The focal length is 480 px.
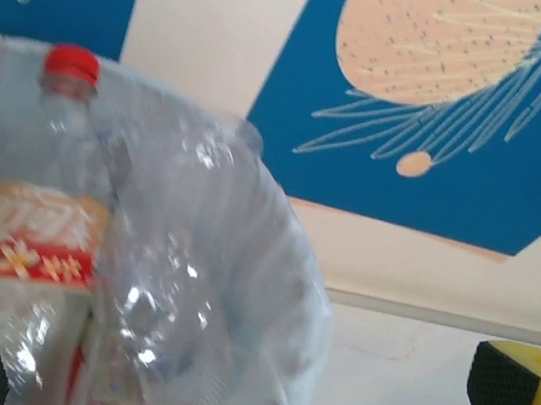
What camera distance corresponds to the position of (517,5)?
390 mm

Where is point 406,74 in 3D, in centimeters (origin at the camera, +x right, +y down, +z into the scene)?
(11.8, -11.3, 42.7)

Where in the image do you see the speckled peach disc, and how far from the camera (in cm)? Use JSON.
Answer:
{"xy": [467, 10], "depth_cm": 38.9}

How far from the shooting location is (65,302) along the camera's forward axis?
0.692 feet

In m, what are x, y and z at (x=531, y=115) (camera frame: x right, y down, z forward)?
(0.249, -0.084, 0.475)

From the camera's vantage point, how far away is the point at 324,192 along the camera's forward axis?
527 millimetres

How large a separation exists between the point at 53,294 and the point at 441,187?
1.447ft

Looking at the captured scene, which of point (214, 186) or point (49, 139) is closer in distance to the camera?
point (49, 139)

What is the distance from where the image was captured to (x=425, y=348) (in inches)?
25.50

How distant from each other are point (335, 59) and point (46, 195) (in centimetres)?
27.9

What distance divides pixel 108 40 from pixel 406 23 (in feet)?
0.792

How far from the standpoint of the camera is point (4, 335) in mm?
196

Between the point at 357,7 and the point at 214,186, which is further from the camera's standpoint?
the point at 357,7

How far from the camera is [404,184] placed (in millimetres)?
529

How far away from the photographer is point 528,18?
1.310 feet

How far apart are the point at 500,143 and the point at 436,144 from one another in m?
0.066

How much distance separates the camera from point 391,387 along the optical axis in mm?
580

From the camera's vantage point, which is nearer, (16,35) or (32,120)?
(32,120)
